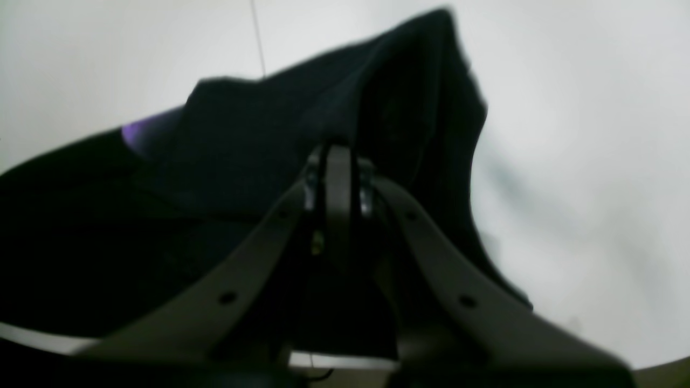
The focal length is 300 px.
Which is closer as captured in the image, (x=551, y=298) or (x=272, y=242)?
(x=272, y=242)

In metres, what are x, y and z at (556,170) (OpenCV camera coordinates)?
(0.155, -0.018, 0.217)

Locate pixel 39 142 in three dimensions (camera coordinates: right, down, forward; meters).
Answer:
(-0.277, -0.047, 0.263)

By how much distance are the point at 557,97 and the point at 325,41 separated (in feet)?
0.601

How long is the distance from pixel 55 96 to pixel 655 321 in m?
0.513

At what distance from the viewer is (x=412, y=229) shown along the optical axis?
77 mm

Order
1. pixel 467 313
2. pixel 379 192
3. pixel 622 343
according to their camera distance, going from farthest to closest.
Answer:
pixel 622 343 > pixel 379 192 > pixel 467 313

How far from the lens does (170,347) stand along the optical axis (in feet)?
0.153

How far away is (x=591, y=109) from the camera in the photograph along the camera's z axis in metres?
0.217

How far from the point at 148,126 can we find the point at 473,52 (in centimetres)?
26.6

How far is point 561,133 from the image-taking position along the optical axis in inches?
8.58

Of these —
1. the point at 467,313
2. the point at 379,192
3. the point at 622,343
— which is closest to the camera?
the point at 467,313

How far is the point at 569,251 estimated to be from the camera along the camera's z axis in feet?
0.695

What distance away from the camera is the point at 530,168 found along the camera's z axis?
0.219 metres

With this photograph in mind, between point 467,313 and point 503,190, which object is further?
point 503,190

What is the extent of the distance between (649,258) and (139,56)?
42.9cm

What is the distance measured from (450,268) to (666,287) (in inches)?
9.70

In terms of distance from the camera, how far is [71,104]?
0.856ft

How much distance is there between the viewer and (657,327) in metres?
0.200

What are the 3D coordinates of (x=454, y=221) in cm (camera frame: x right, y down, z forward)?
(8.1, 2.0, 22.0)

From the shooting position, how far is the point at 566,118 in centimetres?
21.8

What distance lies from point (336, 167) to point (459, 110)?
6.14 inches

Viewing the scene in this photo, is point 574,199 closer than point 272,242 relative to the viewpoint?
No
